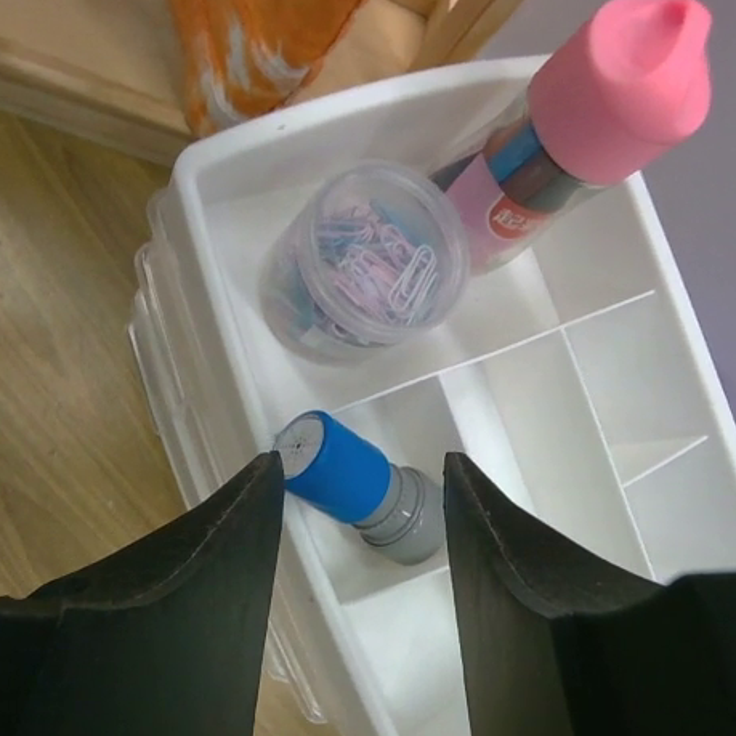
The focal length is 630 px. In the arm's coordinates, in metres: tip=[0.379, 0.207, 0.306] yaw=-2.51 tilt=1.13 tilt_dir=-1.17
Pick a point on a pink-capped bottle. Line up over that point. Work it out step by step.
Pink-capped bottle: pixel (619, 95)
Where the gripper would land: (301, 477)
Offset right in the picture ≈ 0.057 m
Offset up in the picture ≈ 0.093 m
Picture right, in the arm's axes = (cos(yaw), sin(yaw)) = (cos(-2.51), sin(-2.51)) = (-0.807, -0.590)
Picture up, in the arm's axes = (-sin(yaw), cos(yaw)) = (0.590, -0.807)
Move = offset right × picture right + offset up × picture up = 0.057 × (-0.807, -0.590) + 0.093 × (0.590, -0.807) = (0.009, -0.109) m
Goal = tip + move = (0.379, 0.207) + (0.009, -0.109) = (0.388, 0.098) m
Length of the move = √(0.009² + (-0.109)²) = 0.109 m
Lined up already (within 0.02 m)? 0.109 ≥ 0.02, so no
